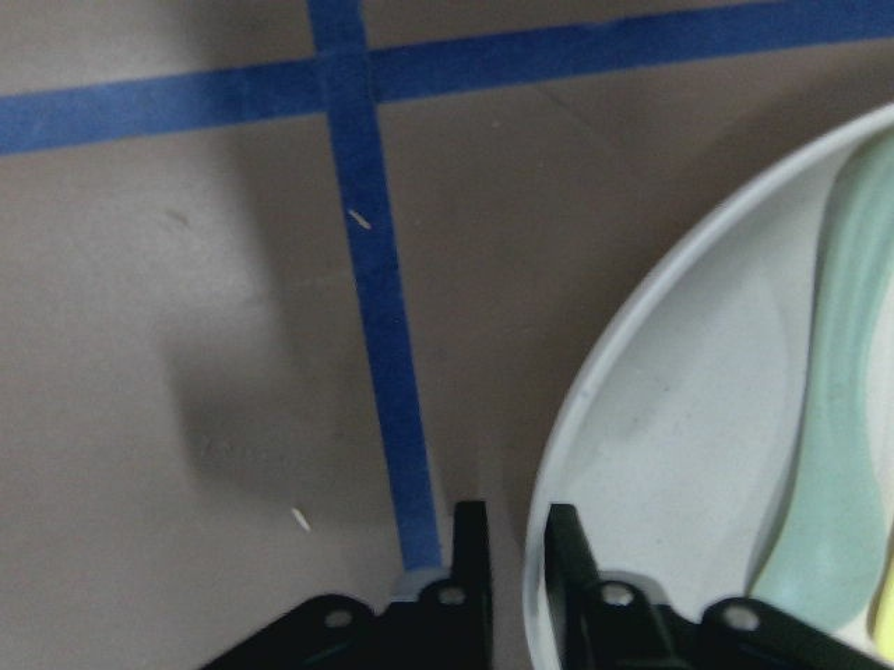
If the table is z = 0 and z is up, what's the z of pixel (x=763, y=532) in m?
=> Roughly 0.025 meters.
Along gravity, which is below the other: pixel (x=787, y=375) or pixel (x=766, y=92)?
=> Pixel (x=766, y=92).
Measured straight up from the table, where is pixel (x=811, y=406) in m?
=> Roughly 0.026 meters.
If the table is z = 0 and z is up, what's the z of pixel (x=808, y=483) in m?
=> Roughly 0.027 meters.
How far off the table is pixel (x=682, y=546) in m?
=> Roughly 0.024 meters.
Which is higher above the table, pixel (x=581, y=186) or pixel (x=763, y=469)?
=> Pixel (x=763, y=469).
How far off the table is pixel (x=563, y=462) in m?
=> Roughly 0.024 meters.
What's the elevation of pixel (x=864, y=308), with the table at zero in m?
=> Roughly 0.027 meters.
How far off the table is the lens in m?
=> Roughly 0.146 meters.
